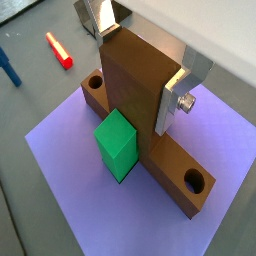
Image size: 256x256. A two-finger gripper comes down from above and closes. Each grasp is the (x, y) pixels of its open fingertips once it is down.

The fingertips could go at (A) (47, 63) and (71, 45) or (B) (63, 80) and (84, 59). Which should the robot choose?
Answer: A

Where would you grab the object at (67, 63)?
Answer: [[50, 58], [66, 46]]

